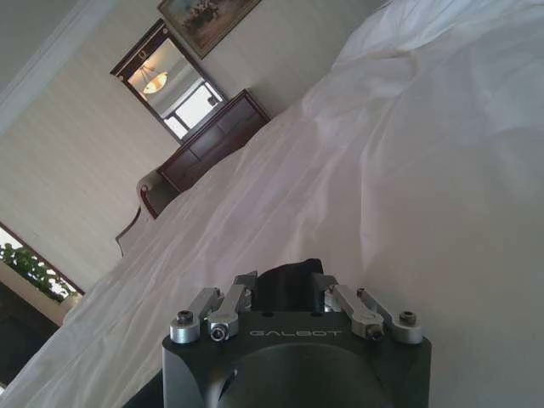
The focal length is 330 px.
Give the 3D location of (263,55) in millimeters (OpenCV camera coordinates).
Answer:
(-51, -1490, 3273)

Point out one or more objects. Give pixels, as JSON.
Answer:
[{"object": "black cloth", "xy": [286, 279]}]

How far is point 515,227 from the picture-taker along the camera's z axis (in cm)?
17.2

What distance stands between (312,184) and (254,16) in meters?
3.249

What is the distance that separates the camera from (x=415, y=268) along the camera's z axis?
201 mm

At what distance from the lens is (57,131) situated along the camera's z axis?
3.552 m

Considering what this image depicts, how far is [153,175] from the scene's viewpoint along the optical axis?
3.145 meters

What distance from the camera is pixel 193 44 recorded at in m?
3.244

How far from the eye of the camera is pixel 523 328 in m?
0.135

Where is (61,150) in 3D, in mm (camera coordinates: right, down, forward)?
(-2266, -621, 3622)

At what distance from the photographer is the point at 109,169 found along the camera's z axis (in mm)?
3693

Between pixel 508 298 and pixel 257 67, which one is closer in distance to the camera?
pixel 508 298

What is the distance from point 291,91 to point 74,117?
230.2 centimetres

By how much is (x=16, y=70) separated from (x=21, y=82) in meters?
0.158

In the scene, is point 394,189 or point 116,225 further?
point 116,225

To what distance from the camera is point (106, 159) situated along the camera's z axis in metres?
3.655

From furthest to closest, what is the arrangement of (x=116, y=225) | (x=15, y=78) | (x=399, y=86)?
(x=116, y=225) > (x=15, y=78) > (x=399, y=86)

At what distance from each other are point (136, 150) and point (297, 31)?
2.066 meters
